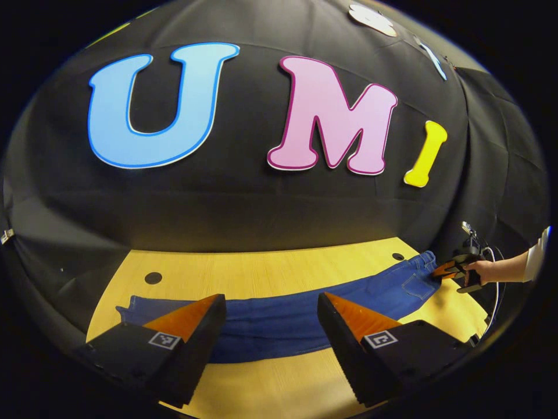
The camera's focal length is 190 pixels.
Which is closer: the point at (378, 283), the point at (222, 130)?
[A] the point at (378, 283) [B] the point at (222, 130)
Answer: [B] the point at (222, 130)
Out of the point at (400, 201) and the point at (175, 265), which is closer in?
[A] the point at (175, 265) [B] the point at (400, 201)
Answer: [A] the point at (175, 265)
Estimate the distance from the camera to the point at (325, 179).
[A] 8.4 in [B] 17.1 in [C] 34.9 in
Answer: [B] 17.1 in
